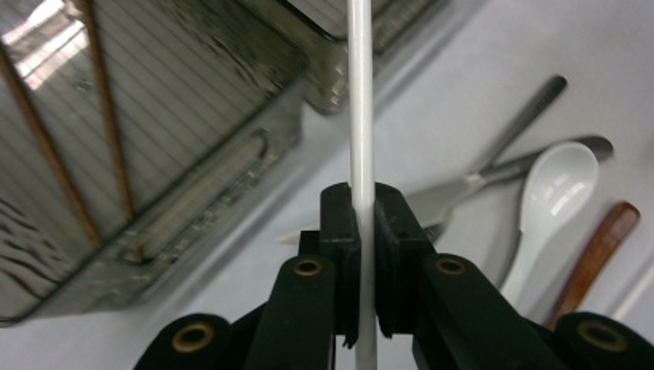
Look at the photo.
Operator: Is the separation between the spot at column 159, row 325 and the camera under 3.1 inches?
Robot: no
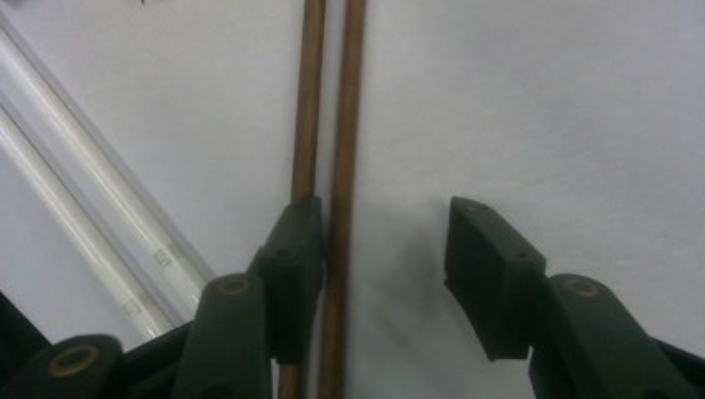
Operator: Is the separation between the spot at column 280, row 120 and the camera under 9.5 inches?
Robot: yes
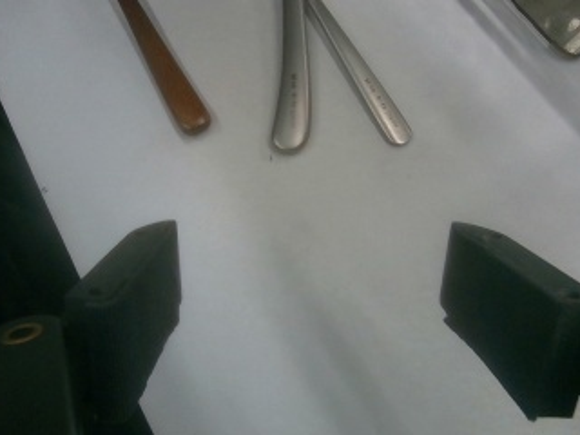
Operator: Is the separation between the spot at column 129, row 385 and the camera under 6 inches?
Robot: yes
